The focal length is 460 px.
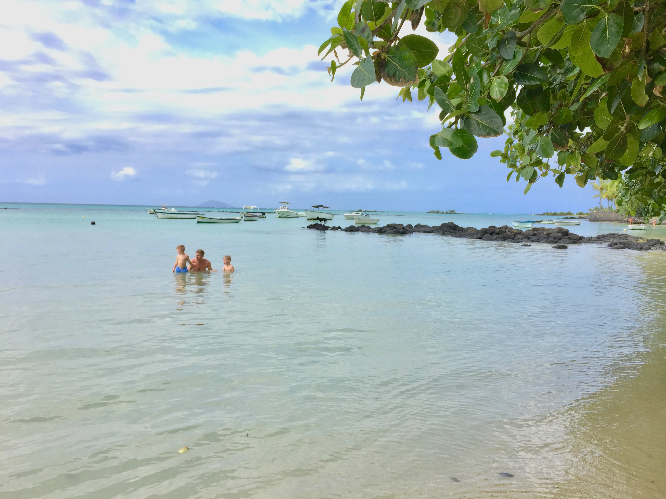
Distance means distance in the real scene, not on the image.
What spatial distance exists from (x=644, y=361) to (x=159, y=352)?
7.29 meters

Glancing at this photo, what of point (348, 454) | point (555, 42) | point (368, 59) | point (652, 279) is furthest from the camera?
point (652, 279)

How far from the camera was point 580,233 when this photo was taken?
1977 inches

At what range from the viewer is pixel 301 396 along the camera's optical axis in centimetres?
542

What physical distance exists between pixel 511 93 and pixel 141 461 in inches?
160

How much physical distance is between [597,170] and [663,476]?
3274mm

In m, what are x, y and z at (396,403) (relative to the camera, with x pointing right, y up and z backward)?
(0.73, -1.76, -5.29)

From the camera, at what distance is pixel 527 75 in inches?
99.6

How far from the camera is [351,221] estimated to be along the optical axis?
259ft

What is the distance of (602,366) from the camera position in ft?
21.9

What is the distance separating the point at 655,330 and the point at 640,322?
0.72 metres

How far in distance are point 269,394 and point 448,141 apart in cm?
426

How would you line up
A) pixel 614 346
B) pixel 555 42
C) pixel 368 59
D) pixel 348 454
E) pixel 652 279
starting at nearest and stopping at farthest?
pixel 368 59, pixel 555 42, pixel 348 454, pixel 614 346, pixel 652 279

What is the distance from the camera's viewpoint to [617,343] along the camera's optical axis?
7923 millimetres

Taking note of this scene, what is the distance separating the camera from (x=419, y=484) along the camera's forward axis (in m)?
3.67

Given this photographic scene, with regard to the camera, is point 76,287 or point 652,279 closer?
point 76,287

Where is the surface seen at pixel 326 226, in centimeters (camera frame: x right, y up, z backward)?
(-70, 249, -4965)

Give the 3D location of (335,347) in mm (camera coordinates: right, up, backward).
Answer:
(41, -1595, -7528)

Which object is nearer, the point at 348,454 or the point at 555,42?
the point at 555,42

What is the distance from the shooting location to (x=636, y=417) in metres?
4.88

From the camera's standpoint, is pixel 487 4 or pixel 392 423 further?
pixel 392 423

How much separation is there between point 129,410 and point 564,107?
503 centimetres

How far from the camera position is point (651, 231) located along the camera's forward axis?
174 ft
